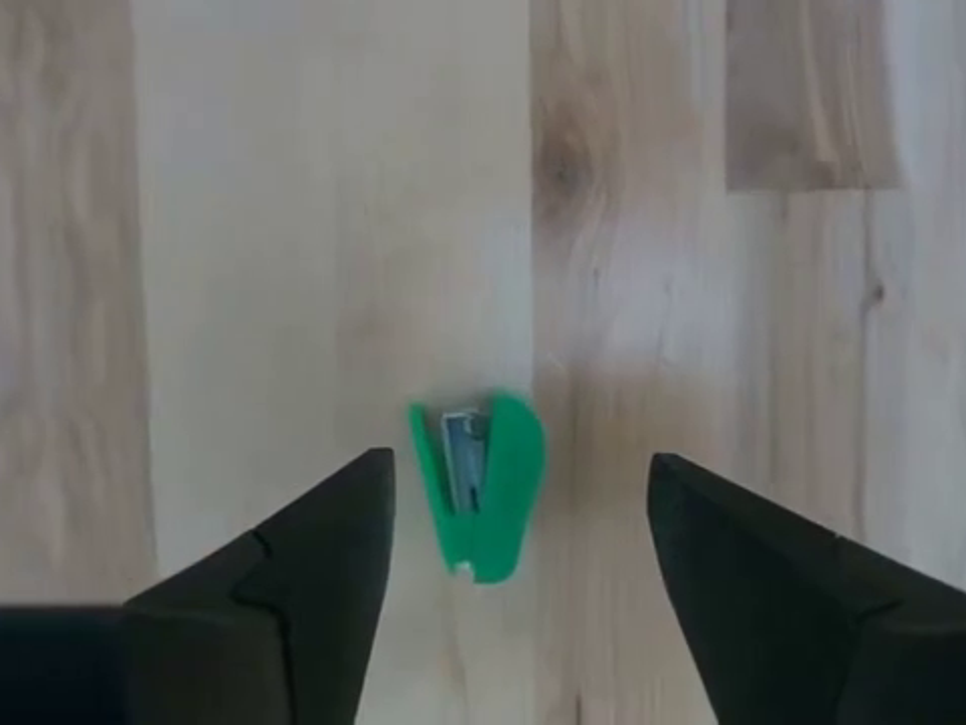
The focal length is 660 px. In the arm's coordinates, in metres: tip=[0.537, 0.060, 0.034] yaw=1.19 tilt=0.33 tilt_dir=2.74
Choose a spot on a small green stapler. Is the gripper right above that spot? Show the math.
Small green stapler: pixel (479, 484)
Spot straight below the gripper: (511, 451)
Gap right in the image: about -0.007 m
Gap up in the image: about -0.006 m
Image right, in the arm's axes = (cos(yaw), sin(yaw)) = (cos(1.19), sin(1.19)) = (0.372, 0.928)
Image up, in the arm's axes = (-sin(yaw), cos(yaw)) = (-0.928, 0.372)
Move = gap right * image right + gap up * image up = -0.007 * (0.372, 0.928) + (-0.006) * (-0.928, 0.372) = (0.003, -0.009) m
Target = tip + move = (0.537, 0.060) + (0.003, -0.009) = (0.540, 0.051) m
Length of the move = sqrt(0.003^2 + (-0.009)^2) = 0.009 m
Lined up (within 0.02 m)? 0.009 < 0.02, so yes
